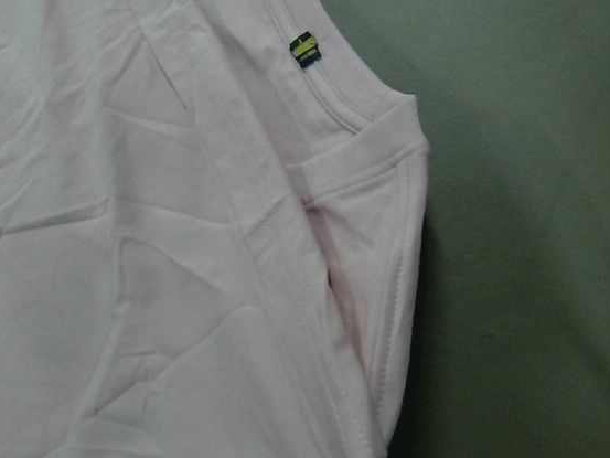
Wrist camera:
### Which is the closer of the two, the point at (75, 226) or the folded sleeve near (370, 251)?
Of the point at (75, 226) and the folded sleeve near (370, 251), the camera is closer to the folded sleeve near (370, 251).

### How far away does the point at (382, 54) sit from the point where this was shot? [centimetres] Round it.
Seen from the camera, the point at (382, 54) lies at a depth of 24 centimetres.

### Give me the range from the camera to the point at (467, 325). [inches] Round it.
Looking through the camera, the point at (467, 325) is about 9 inches away.

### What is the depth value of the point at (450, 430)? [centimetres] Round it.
The point at (450, 430) appears at a camera distance of 22 centimetres.

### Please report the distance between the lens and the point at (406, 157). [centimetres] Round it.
Relative to the camera, the point at (406, 157) sits at a depth of 21 centimetres.

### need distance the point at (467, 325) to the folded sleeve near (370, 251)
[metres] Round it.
distance from the point at (467, 325) to the folded sleeve near (370, 251) is roughly 0.06 metres

